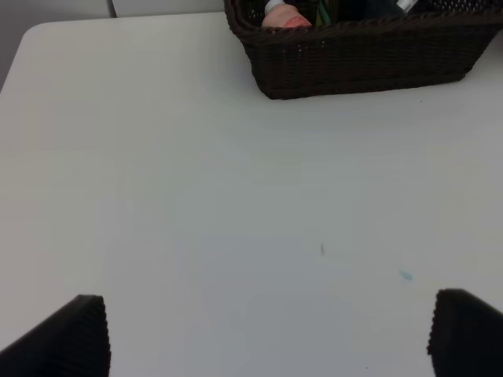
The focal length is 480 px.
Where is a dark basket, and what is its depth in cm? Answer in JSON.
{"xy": [369, 59], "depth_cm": 46.8}
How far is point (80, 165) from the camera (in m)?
0.466
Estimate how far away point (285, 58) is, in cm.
45.4
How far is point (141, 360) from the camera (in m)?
0.348
